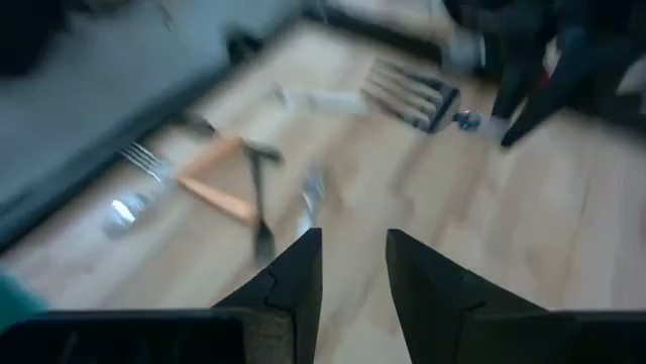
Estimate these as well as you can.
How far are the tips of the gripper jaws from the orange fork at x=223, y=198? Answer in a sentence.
Measured at the fingertips, my distance to the orange fork at x=223, y=198 is 320 millimeters.

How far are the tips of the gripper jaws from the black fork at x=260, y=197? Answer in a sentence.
Measured at the fingertips, my distance to the black fork at x=260, y=197 is 318 millimeters.

